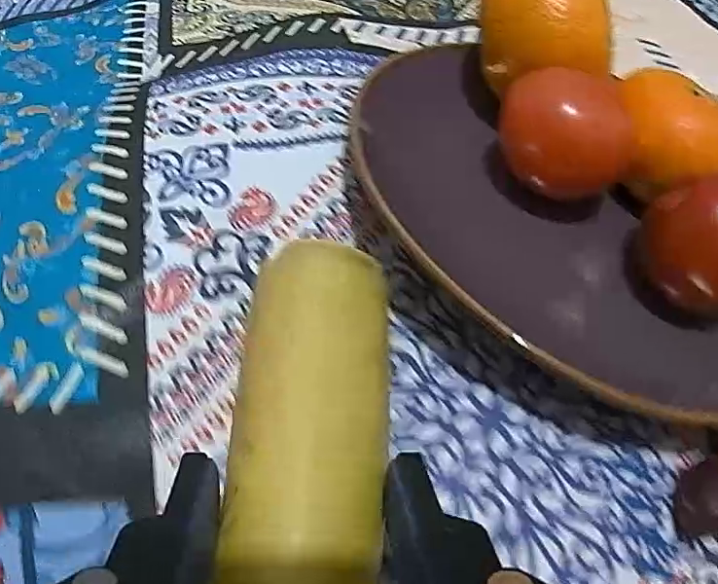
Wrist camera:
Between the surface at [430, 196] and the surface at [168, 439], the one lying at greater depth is the surface at [430, 196].
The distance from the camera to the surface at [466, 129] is 0.217 meters.
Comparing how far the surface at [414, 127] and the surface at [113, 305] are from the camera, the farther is the surface at [414, 127].
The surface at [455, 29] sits 0.271 meters from the camera.
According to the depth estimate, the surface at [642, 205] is 0.215 meters from the camera.
